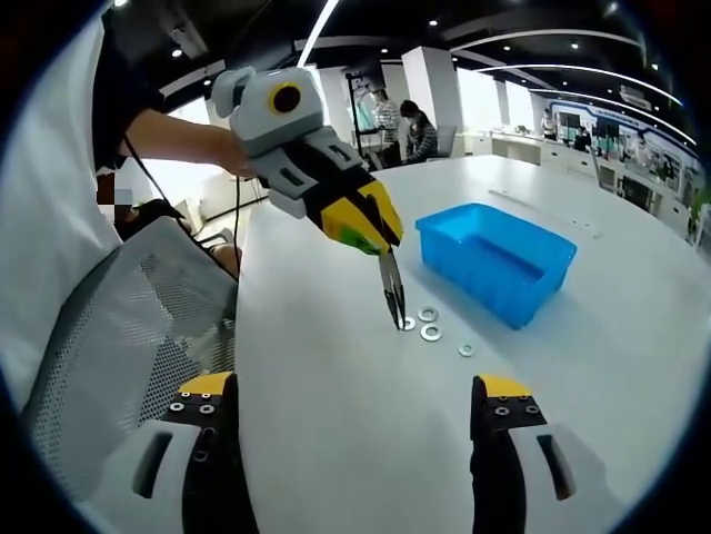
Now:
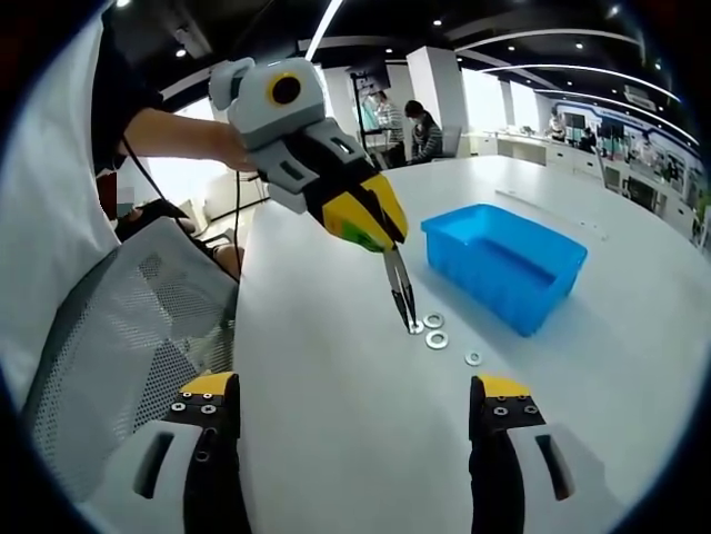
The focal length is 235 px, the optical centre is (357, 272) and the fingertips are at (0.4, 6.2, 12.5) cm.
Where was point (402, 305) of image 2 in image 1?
[393, 305]
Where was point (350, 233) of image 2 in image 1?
[348, 236]
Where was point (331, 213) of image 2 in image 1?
[329, 217]
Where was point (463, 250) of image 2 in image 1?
[456, 248]
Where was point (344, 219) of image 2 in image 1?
[342, 224]
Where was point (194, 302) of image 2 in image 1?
[194, 300]
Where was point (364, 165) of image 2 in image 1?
[361, 172]
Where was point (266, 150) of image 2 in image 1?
[266, 157]
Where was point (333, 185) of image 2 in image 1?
[331, 191]
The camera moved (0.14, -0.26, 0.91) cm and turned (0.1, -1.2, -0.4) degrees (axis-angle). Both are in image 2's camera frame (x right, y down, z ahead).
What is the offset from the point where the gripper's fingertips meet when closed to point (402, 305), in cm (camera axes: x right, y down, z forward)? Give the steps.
Same point in image 1: (393, 305)
Lens distortion: small
Corrected for the turn = (393, 305) rotated by (-0.1, 1.2, 0.4) degrees = (398, 306)
Disparity in x = 398 - 402 = -4 px, too small to triangulate
Depth ≈ 16.9 cm
Right of the camera = (x - centre x) · depth / focal length = (402 - 357) · 16.9 / 235 = 3.2 cm
Down from the camera = (y - centre y) · depth / focal length = (305 - 272) · 16.9 / 235 = 2.4 cm
From the fingertips = (right, down, depth) - fingertips = (3.2, 2.4, 16.9) - (0.4, 6.2, 12.5) = (2.8, -3.8, 4.4) cm
Between the fingers? no
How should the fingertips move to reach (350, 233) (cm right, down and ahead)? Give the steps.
Same point in image 1: (348, 236)
Lens distortion: small
Corrected for the turn = (348, 236) rotated by (-0.1, 1.2, 0.4) degrees = (353, 236)
Disparity in x = 353 - 350 = 3 px, too small to triangulate
Depth ≈ 14.3 cm
Right of the camera = (x - centre x) · depth / focal length = (350 - 357) · 14.3 / 235 = -0.4 cm
Down from the camera = (y - centre y) · depth / focal length = (233 - 272) · 14.3 / 235 = -2.4 cm
From the fingertips = (right, down, depth) - fingertips = (-0.4, -2.4, 14.3) - (0.4, 6.2, 12.5) = (-0.8, -8.6, 1.8) cm
Between the fingers? no
